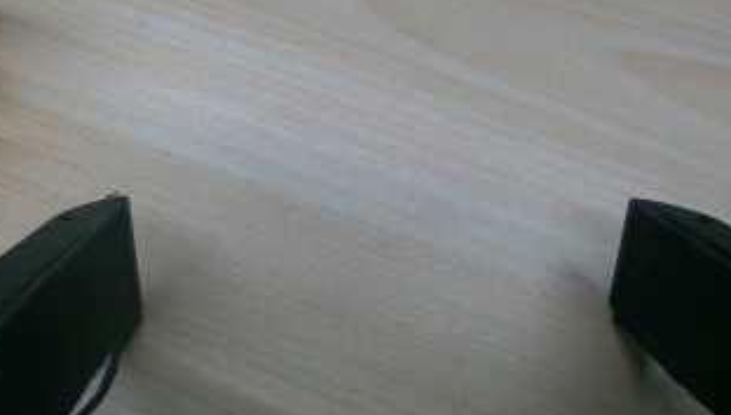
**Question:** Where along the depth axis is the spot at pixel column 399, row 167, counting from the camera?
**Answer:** 112 millimetres

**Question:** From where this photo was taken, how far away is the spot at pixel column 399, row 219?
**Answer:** 107 millimetres

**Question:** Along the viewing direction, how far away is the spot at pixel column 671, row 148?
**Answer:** 119 millimetres

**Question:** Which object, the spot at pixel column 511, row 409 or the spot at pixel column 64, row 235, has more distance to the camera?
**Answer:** The spot at pixel column 511, row 409

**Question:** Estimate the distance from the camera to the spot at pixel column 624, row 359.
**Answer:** 98 millimetres

